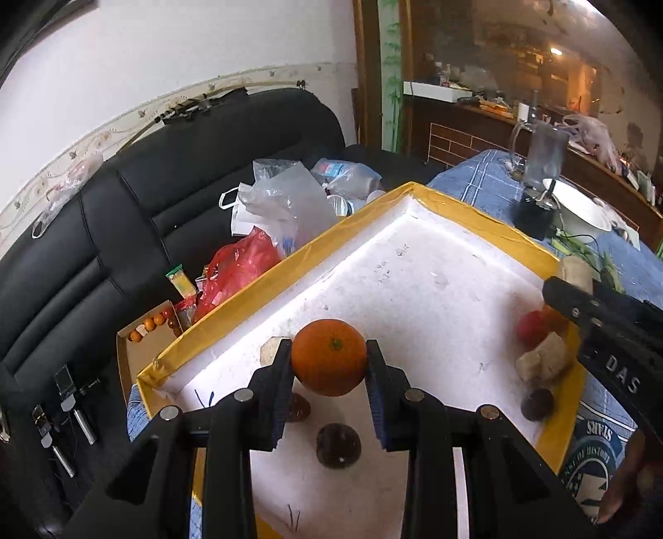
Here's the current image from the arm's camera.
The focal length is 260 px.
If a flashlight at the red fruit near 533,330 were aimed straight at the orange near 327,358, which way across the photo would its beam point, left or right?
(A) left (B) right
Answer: A
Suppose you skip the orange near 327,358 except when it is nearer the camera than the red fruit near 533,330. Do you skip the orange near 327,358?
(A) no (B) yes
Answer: A
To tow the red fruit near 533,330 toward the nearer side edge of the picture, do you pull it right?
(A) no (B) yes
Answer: B
